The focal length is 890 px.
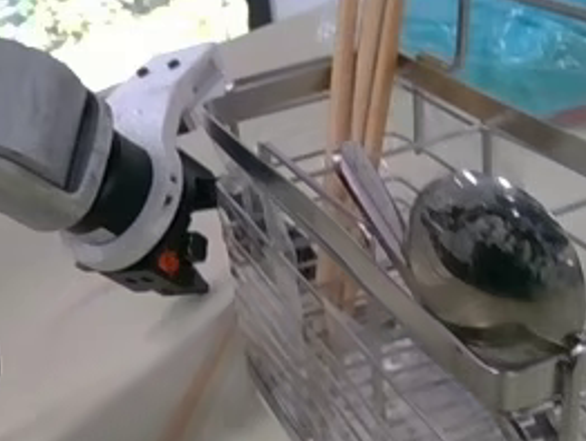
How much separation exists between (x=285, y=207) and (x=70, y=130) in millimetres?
120

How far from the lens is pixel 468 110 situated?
31.8 centimetres

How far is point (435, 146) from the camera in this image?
35.0 cm

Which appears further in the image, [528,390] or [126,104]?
[126,104]

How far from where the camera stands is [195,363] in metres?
0.43

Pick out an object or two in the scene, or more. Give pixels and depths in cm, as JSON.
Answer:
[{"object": "metal spoon", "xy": [486, 260], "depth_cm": 18.1}]

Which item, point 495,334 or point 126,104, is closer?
point 495,334

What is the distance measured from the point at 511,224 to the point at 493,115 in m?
0.13

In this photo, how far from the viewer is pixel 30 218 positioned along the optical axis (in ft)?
1.16

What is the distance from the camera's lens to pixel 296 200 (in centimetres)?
25.7

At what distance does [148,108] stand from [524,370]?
26.2cm

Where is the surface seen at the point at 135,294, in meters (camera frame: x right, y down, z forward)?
(-0.089, 0.042, 0.494)

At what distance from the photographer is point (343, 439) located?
323mm

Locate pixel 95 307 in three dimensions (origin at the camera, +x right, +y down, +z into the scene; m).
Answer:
(-0.111, 0.049, 0.485)

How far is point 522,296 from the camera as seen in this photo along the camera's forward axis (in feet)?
0.59

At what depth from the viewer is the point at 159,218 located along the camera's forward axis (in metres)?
0.39

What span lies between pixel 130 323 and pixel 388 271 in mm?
270
